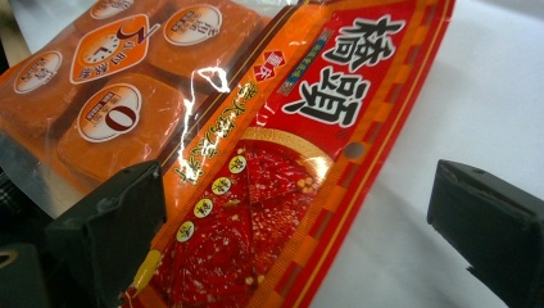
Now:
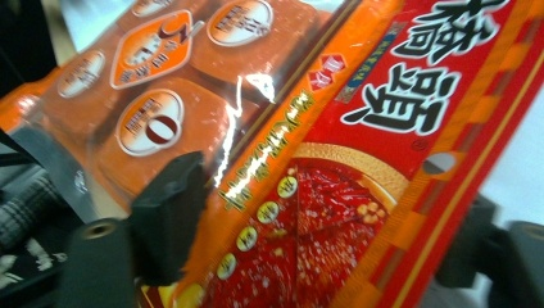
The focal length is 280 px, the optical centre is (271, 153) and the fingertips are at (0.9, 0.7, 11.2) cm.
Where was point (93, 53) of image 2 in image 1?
[50, 52]
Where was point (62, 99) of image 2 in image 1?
[17, 95]
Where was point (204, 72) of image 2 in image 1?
[160, 68]
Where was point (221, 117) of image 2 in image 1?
[176, 106]
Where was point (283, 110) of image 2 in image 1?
[232, 98]
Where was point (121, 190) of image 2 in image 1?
[80, 174]
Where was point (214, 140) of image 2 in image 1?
[170, 125]
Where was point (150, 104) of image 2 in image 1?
[110, 97]
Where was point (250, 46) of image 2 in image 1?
[202, 45]
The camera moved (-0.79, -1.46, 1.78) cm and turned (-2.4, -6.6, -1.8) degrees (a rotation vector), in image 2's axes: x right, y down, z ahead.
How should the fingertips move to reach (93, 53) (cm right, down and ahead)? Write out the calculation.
Same point in image 1: (50, 52)
Lens distortion: small
With the camera's turn undone = (50, 52) rotated by (2.4, 6.6, 1.8) degrees = (98, 41)
Parallax in y = 41 - 53 = -12 px
Pixels from centre = 41 - 153 = -112 px
Depth = (focal length * move down - pixels from centre * move ahead) / parallax = (280 * (-1.46) - (-112) * 1.78) / (-12) = (-408.8 - (-199.36)) / (-12) = -209.44 / (-12) = 17.5 cm
Right of the camera ≈ -11.3 cm
Down from the camera ≈ -6.4 cm
Offset = (right, down, depth) - fingertips = (-11.3, -6.4, 17.5) - (0.9, 0.7, 11.2) = (-12.2, -7.1, 6.3) cm
Between the fingers? no
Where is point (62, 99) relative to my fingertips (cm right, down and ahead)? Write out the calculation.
Same point in image 1: (17, 95)
Lens distortion: small
With the camera's turn undone = (17, 95) rotated by (2.4, 6.6, 1.8) degrees = (70, 82)
Parallax in y = 82 - 99 = -17 px
Pixels from centre = 82 - 153 = -71 px
Depth = (focal length * move down - pixels from centre * move ahead) / parallax = (280 * (-1.46) - (-71) * 1.78) / (-17) = (-408.8 - (-126.38)) / (-17) = -282.42 / (-17) = 16.6 cm
Right of the camera ≈ -12.6 cm
Down from the camera ≈ -3.3 cm
Offset = (right, down, depth) - fingertips = (-12.6, -3.3, 16.6) - (0.9, 0.7, 11.2) = (-13.5, -4.0, 5.4) cm
Between the fingers? no
